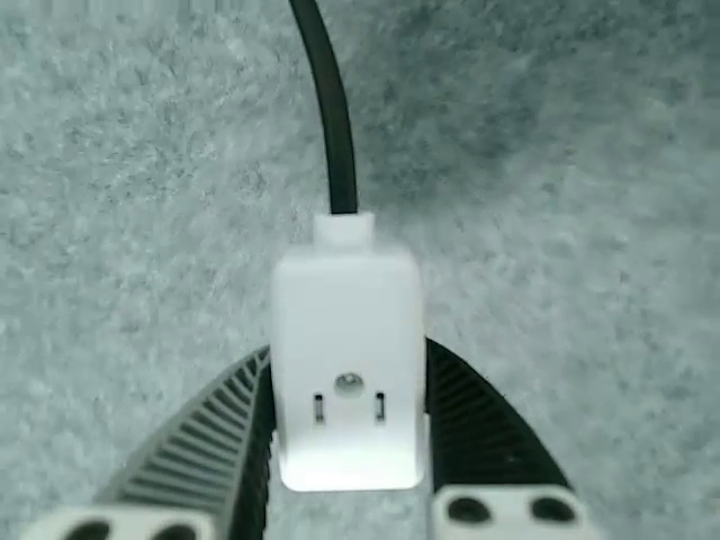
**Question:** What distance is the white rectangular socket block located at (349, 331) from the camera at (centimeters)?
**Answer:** 10.1

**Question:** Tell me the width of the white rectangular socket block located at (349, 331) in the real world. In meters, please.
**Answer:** 0.031

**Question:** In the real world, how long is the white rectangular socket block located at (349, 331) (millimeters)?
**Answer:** 58

